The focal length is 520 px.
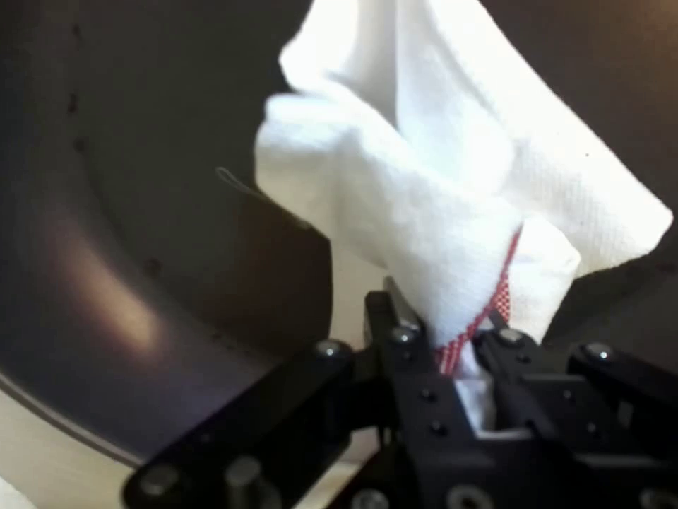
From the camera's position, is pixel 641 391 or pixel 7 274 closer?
pixel 641 391

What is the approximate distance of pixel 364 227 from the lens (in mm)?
147

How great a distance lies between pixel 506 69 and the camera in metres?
0.134

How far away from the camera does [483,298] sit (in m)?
0.134

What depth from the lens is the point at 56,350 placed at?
216 millimetres

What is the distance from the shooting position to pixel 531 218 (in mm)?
143

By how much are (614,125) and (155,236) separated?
0.173 metres

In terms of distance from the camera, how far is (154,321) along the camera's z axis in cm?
23.4

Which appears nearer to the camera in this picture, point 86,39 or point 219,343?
point 86,39

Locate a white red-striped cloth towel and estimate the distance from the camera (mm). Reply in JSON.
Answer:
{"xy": [392, 191], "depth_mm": 135}

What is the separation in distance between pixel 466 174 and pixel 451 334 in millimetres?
42

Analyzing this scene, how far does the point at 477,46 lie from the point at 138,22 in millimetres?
103

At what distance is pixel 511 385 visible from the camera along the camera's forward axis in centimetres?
11.1

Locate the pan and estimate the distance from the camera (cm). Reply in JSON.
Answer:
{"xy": [172, 141], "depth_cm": 18.4}

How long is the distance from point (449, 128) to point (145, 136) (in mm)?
109

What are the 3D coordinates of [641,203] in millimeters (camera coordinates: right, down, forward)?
(81, -14, 141)

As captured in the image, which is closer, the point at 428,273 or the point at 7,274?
the point at 428,273

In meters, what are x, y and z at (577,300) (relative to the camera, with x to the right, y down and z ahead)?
(0.101, 0.020, 0.222)

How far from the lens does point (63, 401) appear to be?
0.217 meters
